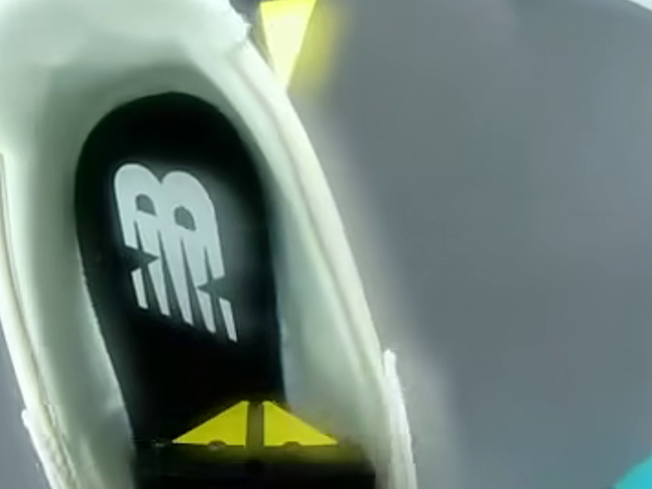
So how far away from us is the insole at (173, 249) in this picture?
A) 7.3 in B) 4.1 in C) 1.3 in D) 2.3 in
B
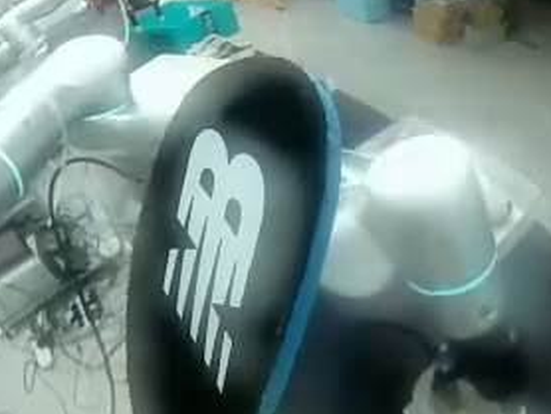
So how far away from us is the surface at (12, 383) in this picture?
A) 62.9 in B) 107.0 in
A
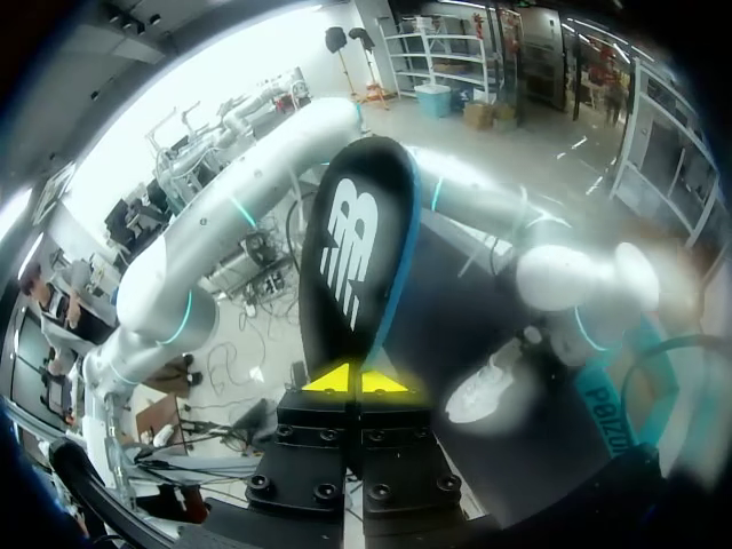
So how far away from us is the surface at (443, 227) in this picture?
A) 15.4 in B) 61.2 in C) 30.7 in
C
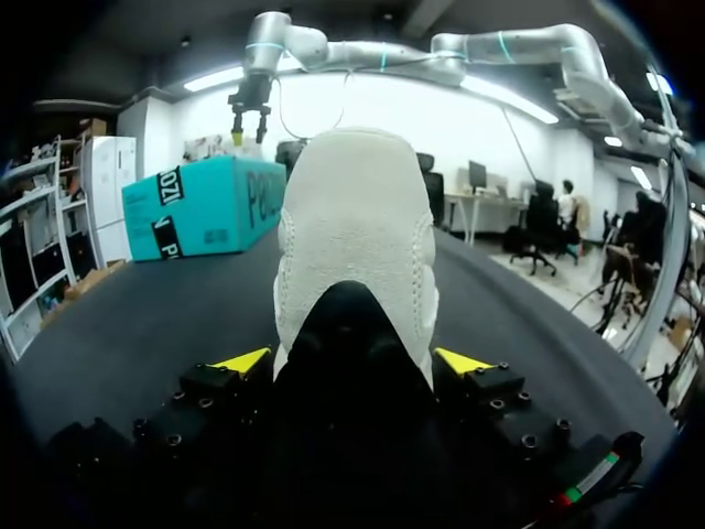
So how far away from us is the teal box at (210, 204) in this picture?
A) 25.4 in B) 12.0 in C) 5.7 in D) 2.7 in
B
